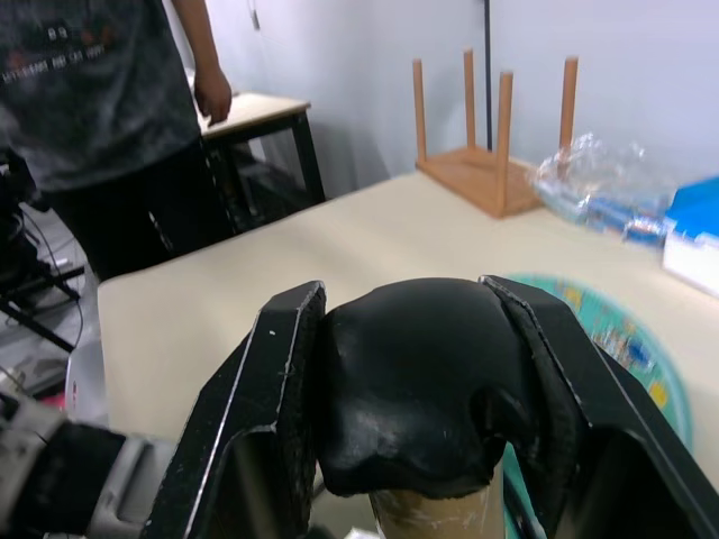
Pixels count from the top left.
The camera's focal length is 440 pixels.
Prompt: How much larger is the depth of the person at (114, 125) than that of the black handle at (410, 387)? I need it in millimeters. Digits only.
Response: 760

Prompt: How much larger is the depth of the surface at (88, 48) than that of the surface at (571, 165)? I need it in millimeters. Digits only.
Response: 100

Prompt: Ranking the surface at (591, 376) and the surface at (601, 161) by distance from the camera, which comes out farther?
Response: surface at (601, 161)

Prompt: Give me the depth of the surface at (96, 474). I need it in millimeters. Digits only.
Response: 246

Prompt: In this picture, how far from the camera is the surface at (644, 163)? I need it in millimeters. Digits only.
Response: 601

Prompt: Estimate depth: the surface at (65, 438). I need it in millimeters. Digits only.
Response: 250

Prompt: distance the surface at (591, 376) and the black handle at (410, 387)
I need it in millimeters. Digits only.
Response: 25

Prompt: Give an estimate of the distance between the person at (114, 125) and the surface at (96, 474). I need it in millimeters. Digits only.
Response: 764

